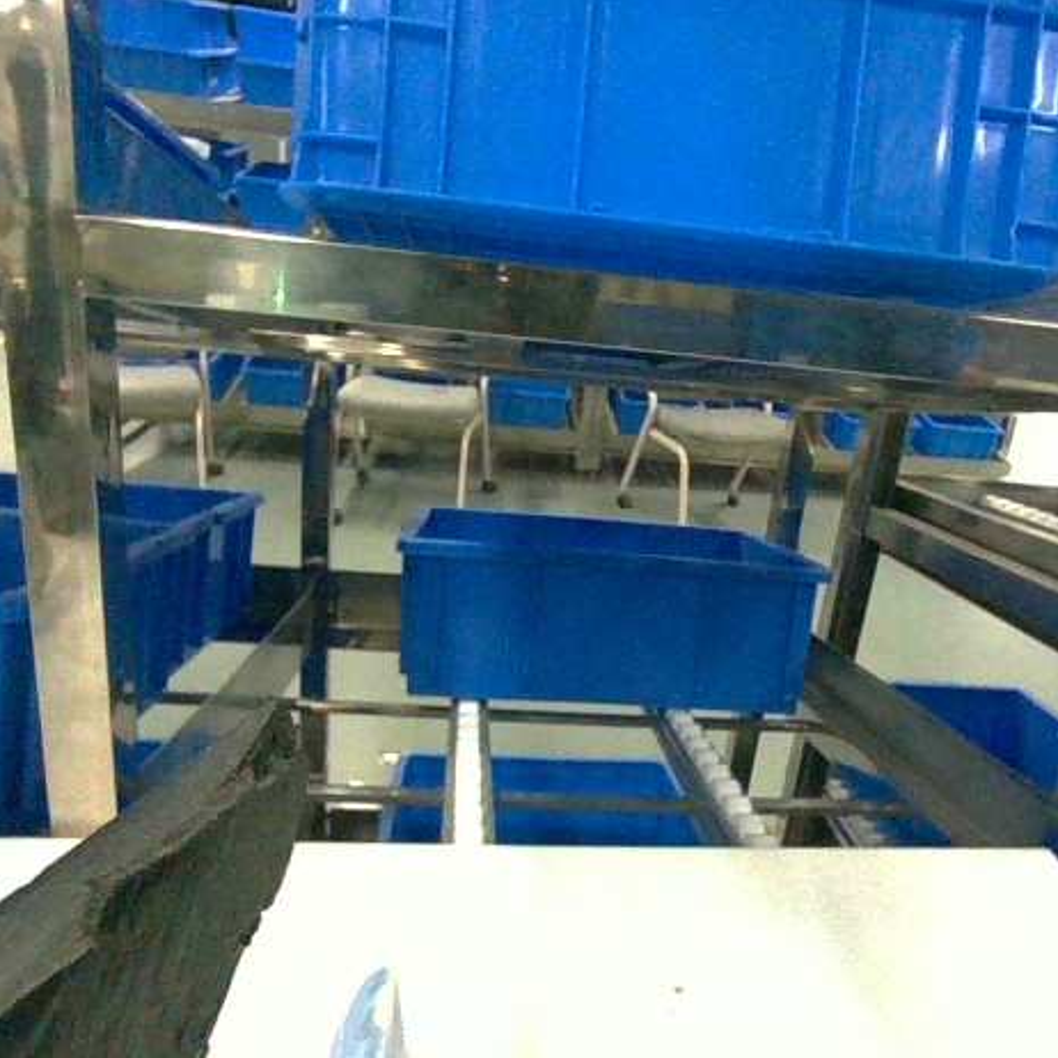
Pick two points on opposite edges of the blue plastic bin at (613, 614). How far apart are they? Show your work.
Physical span ≈ 44.8 cm
Opposite edges: (404, 599), (806, 628)
Span in the image = √((806 − 404)² + (628 − 599)²) = 403 px
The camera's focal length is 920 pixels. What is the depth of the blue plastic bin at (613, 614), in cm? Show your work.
Depth = focal length × physical span ÷ span in the image = 920 × 44.8 ÷ 403 = 102.3 cm
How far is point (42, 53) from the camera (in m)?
0.404
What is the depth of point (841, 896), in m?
0.570
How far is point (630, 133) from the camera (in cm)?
44.5
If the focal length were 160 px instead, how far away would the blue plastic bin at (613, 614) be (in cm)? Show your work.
Depth = focal length × physical span ÷ span in the image = 160 × 44.8 ÷ 403 = 17.8 cm
